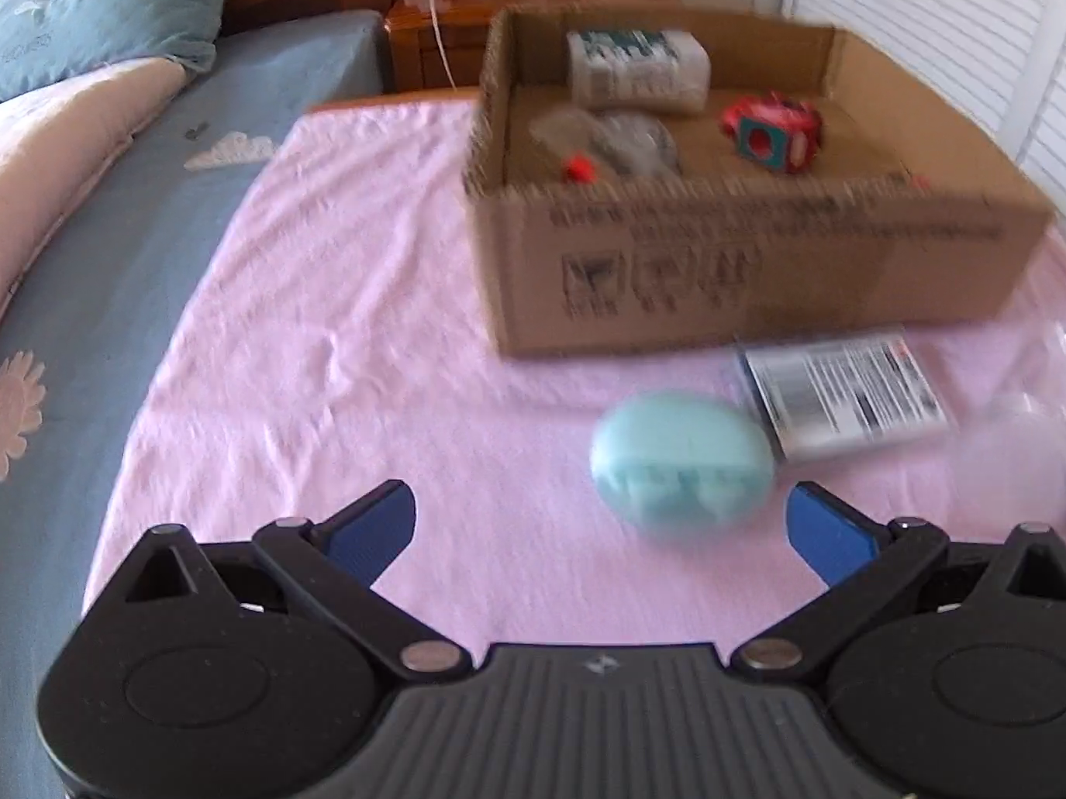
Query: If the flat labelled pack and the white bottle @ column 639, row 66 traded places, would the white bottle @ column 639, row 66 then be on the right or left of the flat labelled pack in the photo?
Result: right
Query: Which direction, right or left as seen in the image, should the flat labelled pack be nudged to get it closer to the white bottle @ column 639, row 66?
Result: left
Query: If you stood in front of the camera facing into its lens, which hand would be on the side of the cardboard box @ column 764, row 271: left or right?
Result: left
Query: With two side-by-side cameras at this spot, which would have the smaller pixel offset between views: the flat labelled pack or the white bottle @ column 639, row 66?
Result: the white bottle
